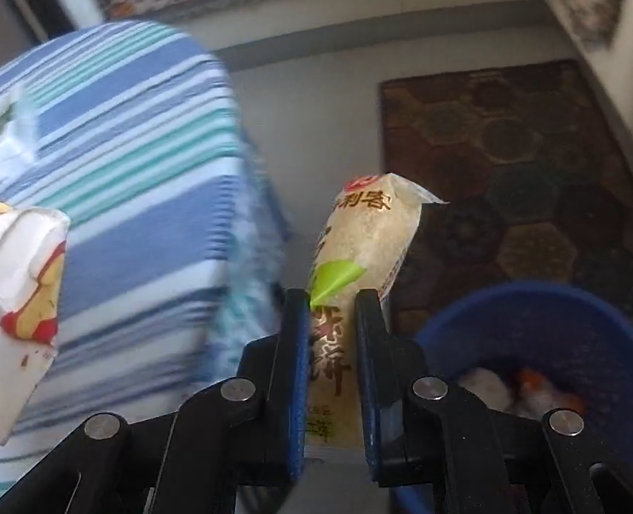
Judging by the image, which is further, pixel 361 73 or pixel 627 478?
pixel 361 73

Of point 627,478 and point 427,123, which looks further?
point 427,123

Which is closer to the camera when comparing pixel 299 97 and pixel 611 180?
pixel 611 180

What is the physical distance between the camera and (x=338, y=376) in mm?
115

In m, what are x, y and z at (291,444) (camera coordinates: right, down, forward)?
(-0.005, 0.035, 0.076)

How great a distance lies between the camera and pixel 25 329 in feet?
0.443

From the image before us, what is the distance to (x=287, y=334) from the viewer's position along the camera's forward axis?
10.1cm

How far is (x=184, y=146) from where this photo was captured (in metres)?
0.276

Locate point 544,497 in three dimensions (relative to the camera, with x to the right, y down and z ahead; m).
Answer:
(0.039, 0.045, 0.063)

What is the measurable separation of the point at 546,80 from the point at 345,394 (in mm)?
932

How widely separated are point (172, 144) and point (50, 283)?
16.3cm

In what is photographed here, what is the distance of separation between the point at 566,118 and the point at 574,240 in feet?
0.919

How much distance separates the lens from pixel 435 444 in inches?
2.94

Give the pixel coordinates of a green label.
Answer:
(334, 278)

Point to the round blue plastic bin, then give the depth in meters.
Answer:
[540, 347], 0.460 meters

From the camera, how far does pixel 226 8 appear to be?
88.0cm

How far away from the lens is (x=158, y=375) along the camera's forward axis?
200 mm

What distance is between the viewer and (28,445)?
19.2cm

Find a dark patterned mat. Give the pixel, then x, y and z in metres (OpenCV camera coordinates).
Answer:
(511, 146), at (0.364, -0.196, 0.748)

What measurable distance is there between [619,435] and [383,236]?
1.305 ft
